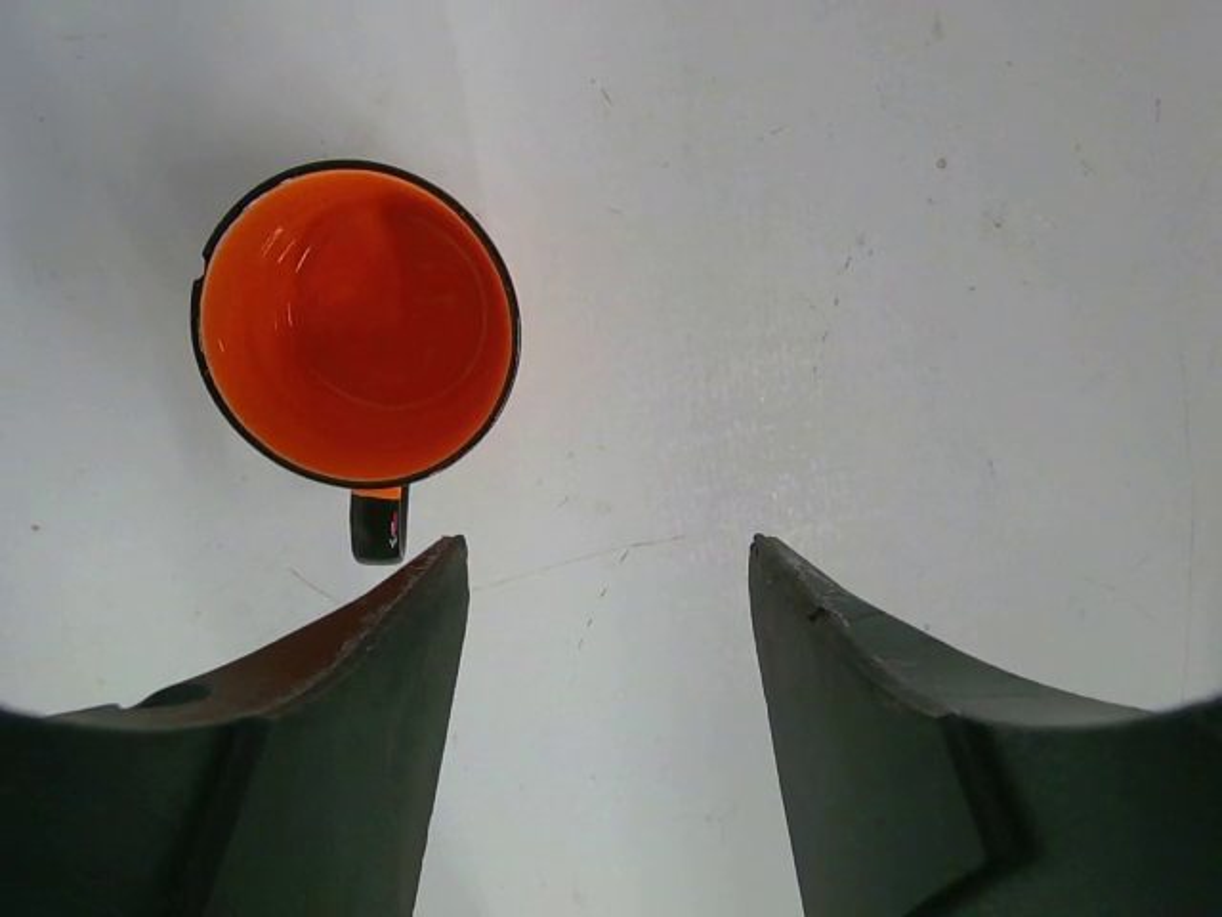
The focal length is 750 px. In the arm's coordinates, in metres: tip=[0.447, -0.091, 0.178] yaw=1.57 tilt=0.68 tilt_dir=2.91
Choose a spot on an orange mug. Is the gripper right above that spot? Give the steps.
Orange mug: pixel (358, 325)
Spot straight below the gripper: (540, 419)
Error right in the image ≈ -0.068 m
Error up in the image ≈ 0.039 m
Image right, in the arm's axes = (cos(yaw), sin(yaw)) = (cos(1.57), sin(1.57)) = (0.001, 1.000)
Image up, in the arm's axes = (-sin(yaw), cos(yaw)) = (-1.000, 0.001)
Move = error right × image right + error up × image up = -0.068 × (0.001, 1.000) + 0.039 × (-1.000, 0.001) = (-0.039, -0.068) m
Target = tip + move = (0.447, -0.091) + (-0.039, -0.068) = (0.408, -0.159) m
Distance to move = √((-0.039)² + (-0.068)²) = 0.078 m
Lined up (within 0.02 m)? 0.078 ≥ 0.02, so no
